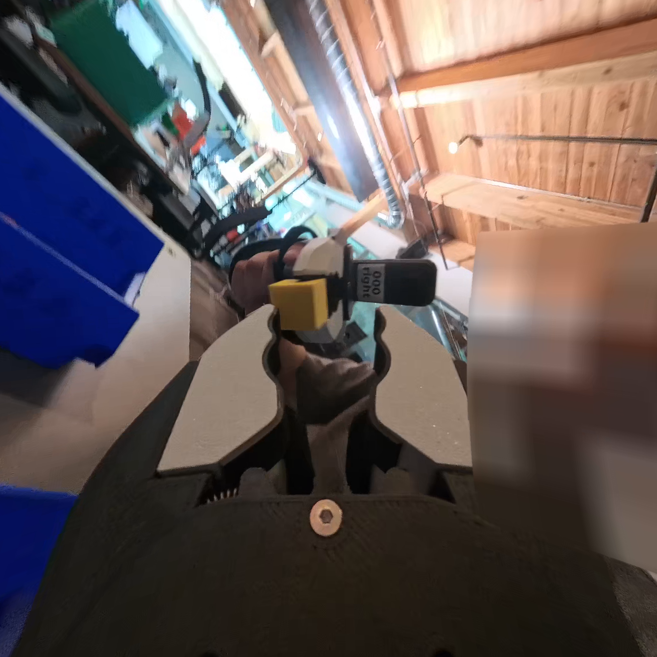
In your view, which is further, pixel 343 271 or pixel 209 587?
pixel 343 271

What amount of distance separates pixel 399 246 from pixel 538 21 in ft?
9.88

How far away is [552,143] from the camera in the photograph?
8.261 ft

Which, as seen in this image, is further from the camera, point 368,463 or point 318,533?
point 368,463

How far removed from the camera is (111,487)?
58 mm

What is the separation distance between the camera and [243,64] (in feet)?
15.94

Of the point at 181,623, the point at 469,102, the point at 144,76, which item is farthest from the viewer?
the point at 469,102

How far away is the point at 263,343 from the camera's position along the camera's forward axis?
0.10 meters

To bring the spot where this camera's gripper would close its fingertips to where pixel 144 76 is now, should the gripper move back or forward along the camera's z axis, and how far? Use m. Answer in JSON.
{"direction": "forward", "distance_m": 1.218}

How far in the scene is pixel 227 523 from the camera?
0.159 feet

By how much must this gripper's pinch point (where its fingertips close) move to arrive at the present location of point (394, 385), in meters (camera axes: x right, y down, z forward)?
(0.020, 0.027, -0.061)

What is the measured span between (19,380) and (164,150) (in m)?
2.04

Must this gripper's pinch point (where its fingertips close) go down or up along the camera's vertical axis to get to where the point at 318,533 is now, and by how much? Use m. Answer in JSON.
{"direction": "down", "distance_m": 0.045}

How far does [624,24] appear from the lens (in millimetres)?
1748

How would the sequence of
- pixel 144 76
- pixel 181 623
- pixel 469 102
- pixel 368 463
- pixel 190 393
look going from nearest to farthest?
pixel 181 623 → pixel 190 393 → pixel 368 463 → pixel 144 76 → pixel 469 102

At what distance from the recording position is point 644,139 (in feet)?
6.60

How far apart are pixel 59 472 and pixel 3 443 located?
4.0 cm

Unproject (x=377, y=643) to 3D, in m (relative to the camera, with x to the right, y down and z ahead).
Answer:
(0.007, 0.042, 0.037)

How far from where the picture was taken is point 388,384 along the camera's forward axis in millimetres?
83

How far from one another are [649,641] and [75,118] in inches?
118.43

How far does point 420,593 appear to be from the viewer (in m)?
0.04

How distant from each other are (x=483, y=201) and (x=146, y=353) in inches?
153.13

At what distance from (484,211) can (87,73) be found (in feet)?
11.50

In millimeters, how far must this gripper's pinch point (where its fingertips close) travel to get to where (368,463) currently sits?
285

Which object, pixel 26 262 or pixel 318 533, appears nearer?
pixel 318 533

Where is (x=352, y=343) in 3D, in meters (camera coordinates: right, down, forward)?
(0.278, 0.172, 3.182)

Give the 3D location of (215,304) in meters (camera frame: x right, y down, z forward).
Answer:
(-1.192, -0.250, 2.897)
